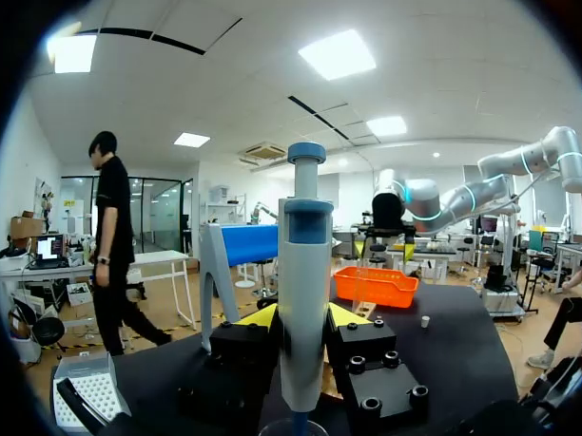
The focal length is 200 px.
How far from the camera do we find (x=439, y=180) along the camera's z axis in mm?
4091

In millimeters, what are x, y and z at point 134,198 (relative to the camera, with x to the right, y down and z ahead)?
(-4256, -614, 4258)

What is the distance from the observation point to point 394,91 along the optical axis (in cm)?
188.9

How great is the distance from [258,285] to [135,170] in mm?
4614

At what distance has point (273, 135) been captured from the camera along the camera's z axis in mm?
3532

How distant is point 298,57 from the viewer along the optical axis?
152.6cm

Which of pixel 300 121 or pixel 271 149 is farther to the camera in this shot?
pixel 271 149

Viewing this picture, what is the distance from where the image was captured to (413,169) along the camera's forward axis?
4526mm

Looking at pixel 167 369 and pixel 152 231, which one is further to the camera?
pixel 152 231

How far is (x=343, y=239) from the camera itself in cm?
556.6

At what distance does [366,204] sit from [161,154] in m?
5.504

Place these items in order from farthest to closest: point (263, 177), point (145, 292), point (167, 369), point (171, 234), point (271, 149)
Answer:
point (263, 177)
point (171, 234)
point (271, 149)
point (145, 292)
point (167, 369)

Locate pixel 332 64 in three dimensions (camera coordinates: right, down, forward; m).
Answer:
(0.379, -1.529, 1.530)

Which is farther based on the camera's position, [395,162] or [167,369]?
[395,162]

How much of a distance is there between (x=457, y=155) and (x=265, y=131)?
409.5 cm

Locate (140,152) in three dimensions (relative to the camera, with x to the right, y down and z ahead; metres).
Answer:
(-3.410, -1.532, 3.445)

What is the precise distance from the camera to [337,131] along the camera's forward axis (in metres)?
3.304

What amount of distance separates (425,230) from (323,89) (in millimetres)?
2256

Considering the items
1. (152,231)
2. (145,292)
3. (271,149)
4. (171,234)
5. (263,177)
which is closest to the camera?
(145,292)

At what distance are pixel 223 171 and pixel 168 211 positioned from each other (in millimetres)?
1998

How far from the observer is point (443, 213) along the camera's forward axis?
490mm

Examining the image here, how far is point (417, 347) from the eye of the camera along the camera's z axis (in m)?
0.309

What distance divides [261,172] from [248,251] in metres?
5.918
